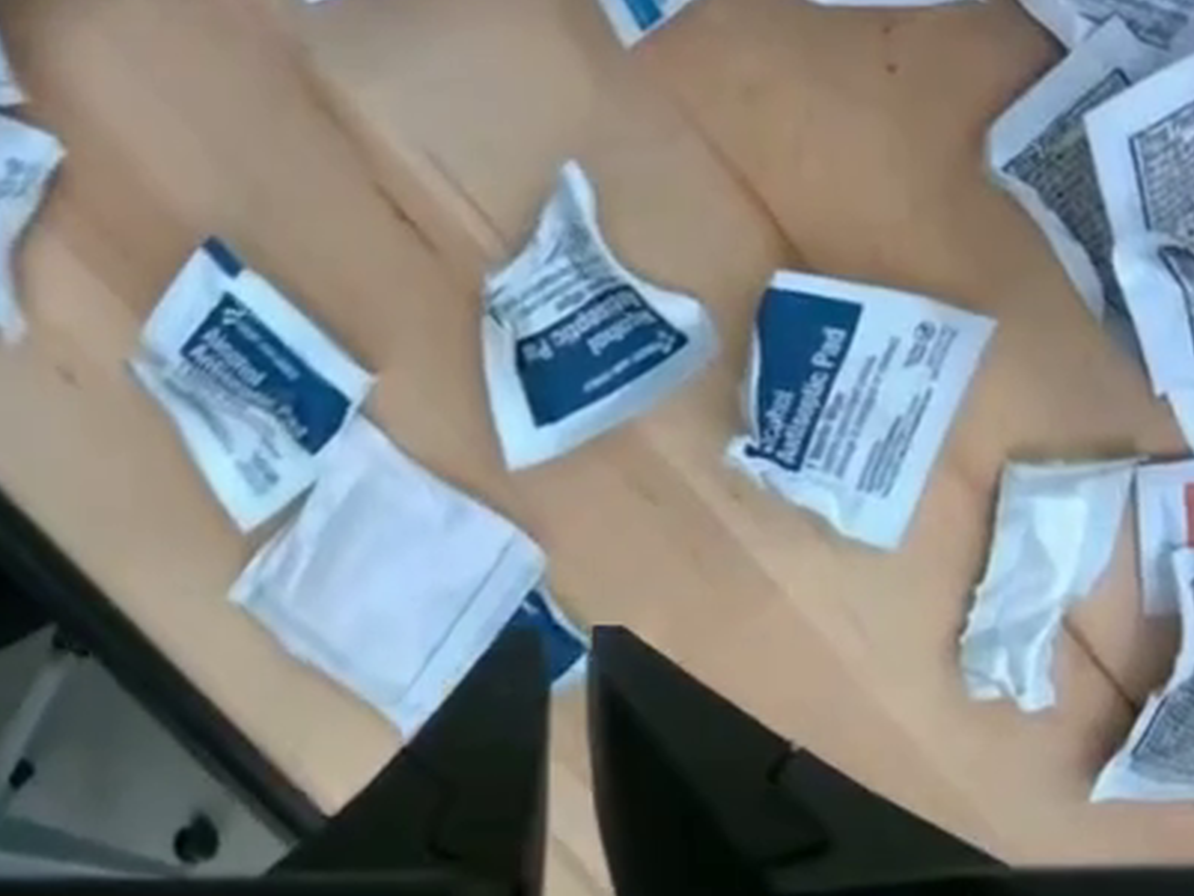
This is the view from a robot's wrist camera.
> To stop the blue-printed packet at (242,367) from being pushed sideways into the white packet at (599,340), which side of the blue-printed packet at (242,367) should a stopper go on, right or left, as the camera sees it?
right
> The gripper is over the white packet at (599,340) and must go to the blue-printed packet at (242,367). Which way across the image should it move, right or left?
left
